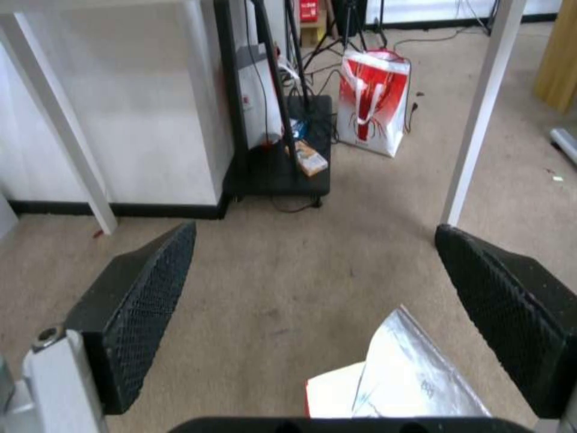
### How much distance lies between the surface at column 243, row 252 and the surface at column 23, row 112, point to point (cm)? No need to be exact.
83

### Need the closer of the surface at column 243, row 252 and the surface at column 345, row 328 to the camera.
surface at column 345, row 328

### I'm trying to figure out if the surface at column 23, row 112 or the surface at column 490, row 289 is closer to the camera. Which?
surface at column 490, row 289

